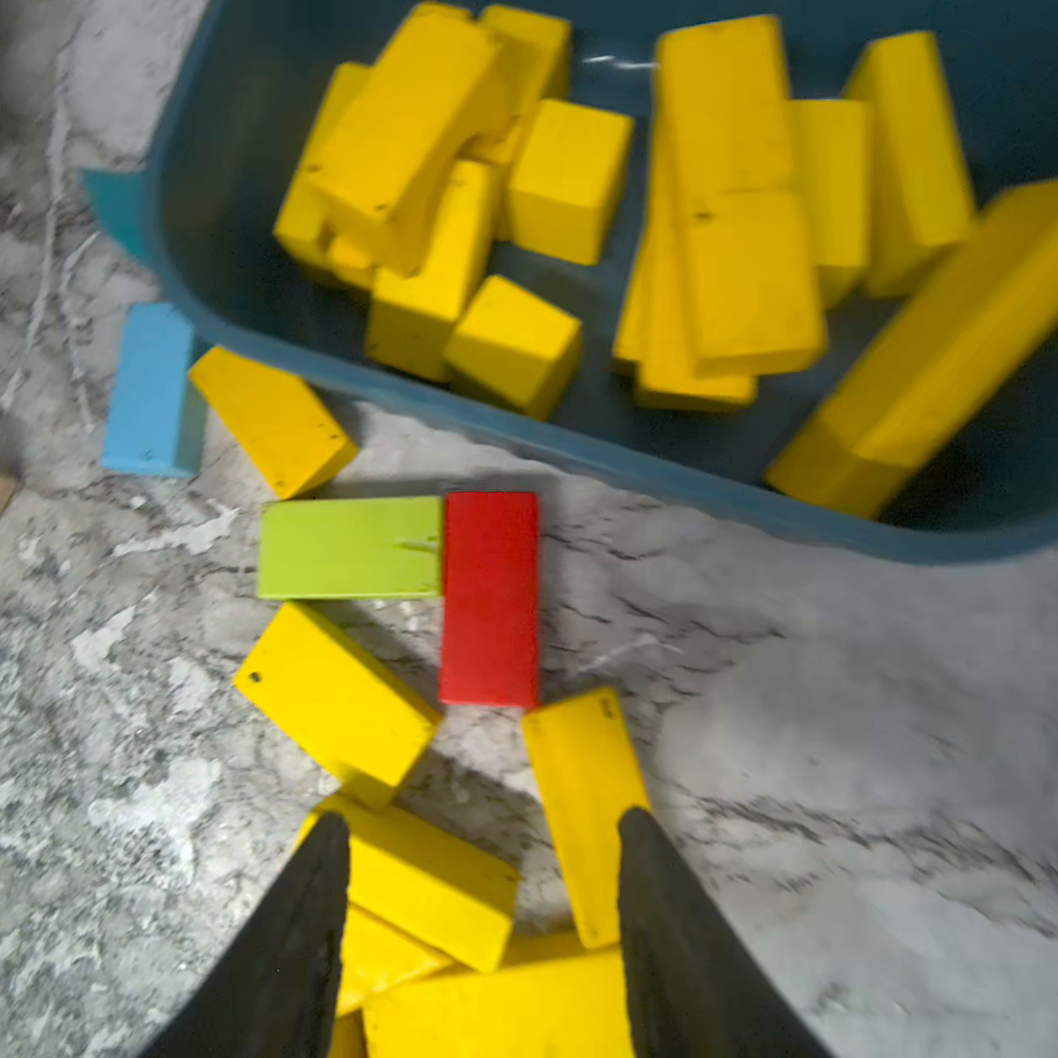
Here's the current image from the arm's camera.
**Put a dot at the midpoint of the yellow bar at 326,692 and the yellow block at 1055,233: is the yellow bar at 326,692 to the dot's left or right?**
left

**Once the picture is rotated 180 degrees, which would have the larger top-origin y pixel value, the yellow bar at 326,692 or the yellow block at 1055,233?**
the yellow block

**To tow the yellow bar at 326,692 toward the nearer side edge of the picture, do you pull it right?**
no

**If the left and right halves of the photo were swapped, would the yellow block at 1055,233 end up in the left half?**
yes

